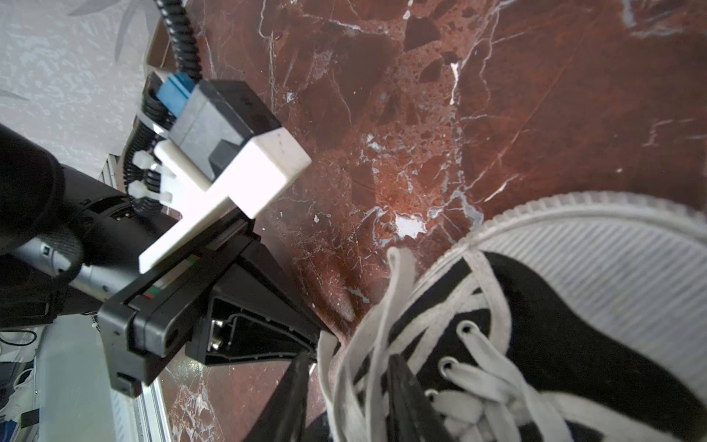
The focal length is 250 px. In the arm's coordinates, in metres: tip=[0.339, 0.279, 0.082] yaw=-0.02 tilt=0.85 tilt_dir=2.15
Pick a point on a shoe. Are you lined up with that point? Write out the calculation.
Shoe: at (546, 332)
Going straight down, the gripper lands at: (370, 349)
Offset right in the picture ≈ 0.066 m
Offset up in the picture ≈ 0.011 m
Picture right, in the arm's axes = (cos(yaw), sin(yaw)) = (cos(-0.02), sin(-0.02)) = (1.000, -0.020)
Picture up, in the arm's axes = (-sin(yaw), cos(yaw)) = (0.020, 1.000)
Move = offset right · picture right + offset up · picture up = 0.066 · (1.000, -0.020) + 0.011 · (0.020, 1.000) = (0.066, 0.010) m
Target = tip + move = (0.339, 0.279) + (0.066, 0.010) = (0.405, 0.289) m
Distance to move = √(0.066² + 0.010²) = 0.067 m
Lined up (within 0.02 m)? 0.067 ≥ 0.02, so no
